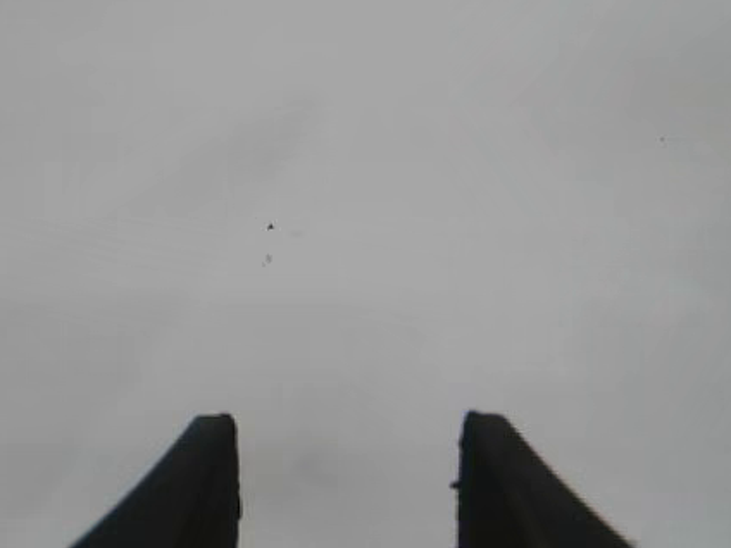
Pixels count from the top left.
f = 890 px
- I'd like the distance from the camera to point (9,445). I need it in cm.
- 39.1 cm
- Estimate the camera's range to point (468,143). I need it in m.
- 0.480 m
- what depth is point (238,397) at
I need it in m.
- 0.397 m
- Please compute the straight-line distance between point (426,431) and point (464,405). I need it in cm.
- 2.0 cm
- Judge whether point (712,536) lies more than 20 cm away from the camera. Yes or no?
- yes
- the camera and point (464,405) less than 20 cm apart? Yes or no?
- no
